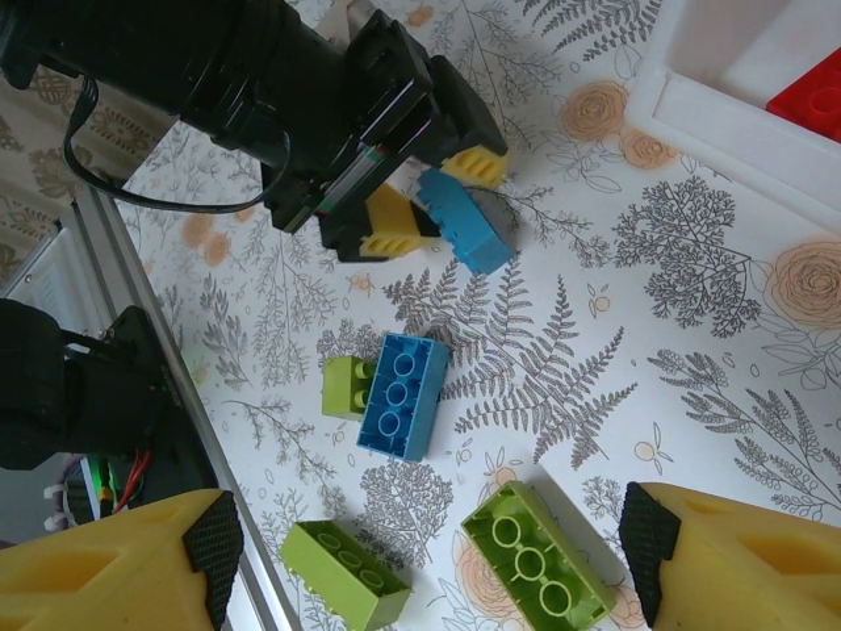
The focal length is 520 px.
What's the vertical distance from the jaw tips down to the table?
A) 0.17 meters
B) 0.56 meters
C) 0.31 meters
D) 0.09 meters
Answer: A) 0.17 meters
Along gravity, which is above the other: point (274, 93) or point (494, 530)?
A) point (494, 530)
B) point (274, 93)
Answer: B) point (274, 93)
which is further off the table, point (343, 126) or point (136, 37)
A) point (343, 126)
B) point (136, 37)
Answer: B) point (136, 37)
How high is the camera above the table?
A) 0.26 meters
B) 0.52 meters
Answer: A) 0.26 meters
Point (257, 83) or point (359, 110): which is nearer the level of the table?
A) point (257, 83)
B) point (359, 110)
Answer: B) point (359, 110)
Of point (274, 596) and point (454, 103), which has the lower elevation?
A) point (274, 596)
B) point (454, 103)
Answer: A) point (274, 596)
